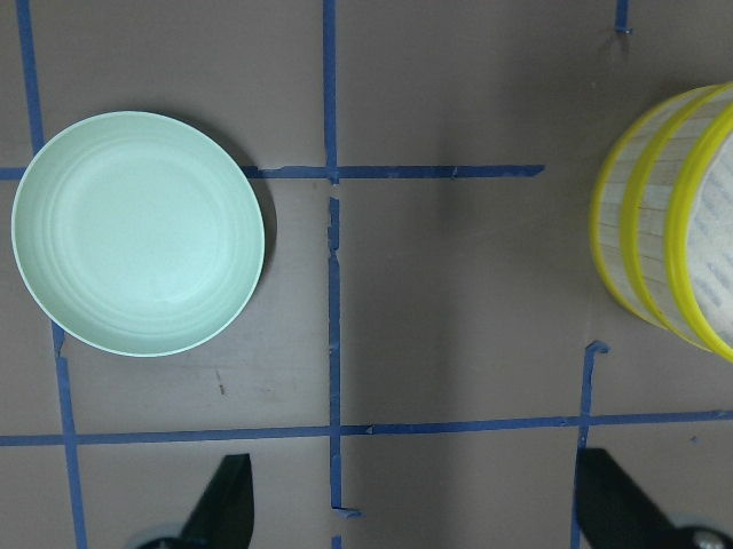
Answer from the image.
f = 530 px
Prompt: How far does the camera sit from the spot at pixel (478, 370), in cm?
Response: 49.8 cm.

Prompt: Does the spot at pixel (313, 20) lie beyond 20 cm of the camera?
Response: Yes.

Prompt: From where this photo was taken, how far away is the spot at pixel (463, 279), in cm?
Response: 48.1 cm.

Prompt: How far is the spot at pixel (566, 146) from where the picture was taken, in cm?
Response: 46.4 cm.

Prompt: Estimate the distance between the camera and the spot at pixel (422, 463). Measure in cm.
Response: 51.3 cm.

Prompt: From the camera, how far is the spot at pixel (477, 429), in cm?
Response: 51.0 cm.

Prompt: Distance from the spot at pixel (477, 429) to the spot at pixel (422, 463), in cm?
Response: 6.3 cm.

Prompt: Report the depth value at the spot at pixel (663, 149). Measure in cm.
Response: 39.0 cm.

